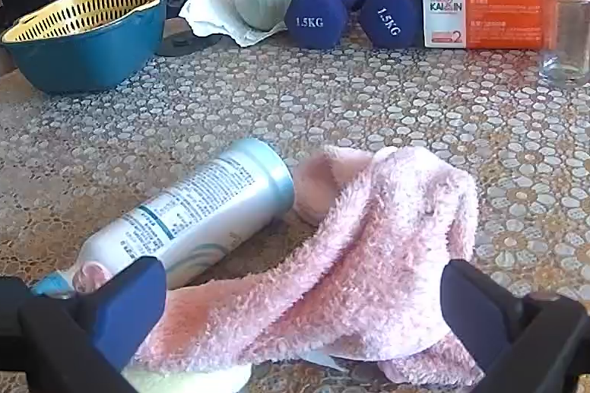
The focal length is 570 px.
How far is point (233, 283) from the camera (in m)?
0.220
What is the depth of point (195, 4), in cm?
60.3
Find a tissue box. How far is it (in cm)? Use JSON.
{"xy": [479, 6], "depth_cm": 49.7}
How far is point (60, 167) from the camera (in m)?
0.434
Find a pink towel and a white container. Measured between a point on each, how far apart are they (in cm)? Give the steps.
Pink towel: at (356, 290), depth ≈ 19.7 cm
White container: at (204, 215), depth ≈ 28.9 cm
Offset in the image plane ≈ 7.2 cm
Depth offset = 28.9 - 19.7 = 9.2 cm
Straight-line distance = √(offset in the image plane² + depth offset²) = √(7.2² + 9.2²) = 11.7 cm
